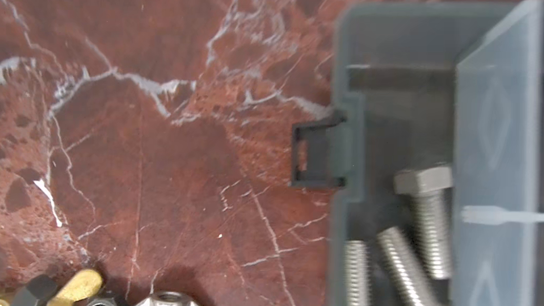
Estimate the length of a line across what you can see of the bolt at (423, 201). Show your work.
True span ~ 4.2 cm
Edge pixels: (423, 169), (423, 262)
Span in pixels = 262 - 169 = 93 px
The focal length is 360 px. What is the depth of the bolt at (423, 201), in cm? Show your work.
Depth = focal length * true span / span in pixels = 360 * 4.2 / 93 = 16.3 cm
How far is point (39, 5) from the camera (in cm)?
19.4
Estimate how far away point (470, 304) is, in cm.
15.8
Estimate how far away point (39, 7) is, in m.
0.19
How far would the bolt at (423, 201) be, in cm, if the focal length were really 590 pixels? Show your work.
Depth = focal length * true span / span in pixels = 590 * 4.2 / 93 = 26.6 cm
